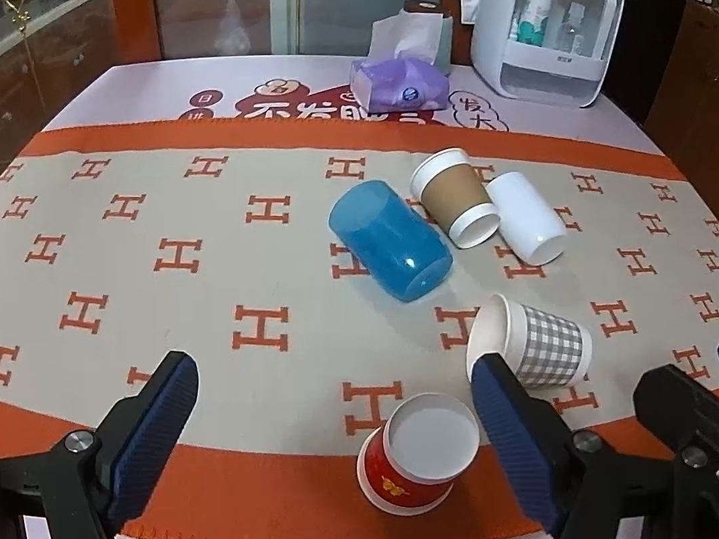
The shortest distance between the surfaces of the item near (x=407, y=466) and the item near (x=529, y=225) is 20.5 centimetres.
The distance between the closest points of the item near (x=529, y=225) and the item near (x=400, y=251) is 8.3 centimetres.
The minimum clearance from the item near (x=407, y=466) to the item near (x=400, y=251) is 12.4 centimetres.
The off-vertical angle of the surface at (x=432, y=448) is 88 deg.
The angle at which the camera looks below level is 49 deg.
